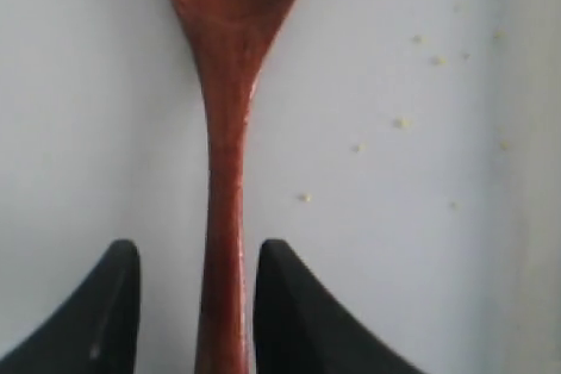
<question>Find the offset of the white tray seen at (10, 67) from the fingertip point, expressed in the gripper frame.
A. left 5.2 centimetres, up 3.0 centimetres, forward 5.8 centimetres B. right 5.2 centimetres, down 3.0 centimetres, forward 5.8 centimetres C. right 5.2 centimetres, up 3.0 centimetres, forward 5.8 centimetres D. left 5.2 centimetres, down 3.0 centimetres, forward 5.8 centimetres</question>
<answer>A</answer>
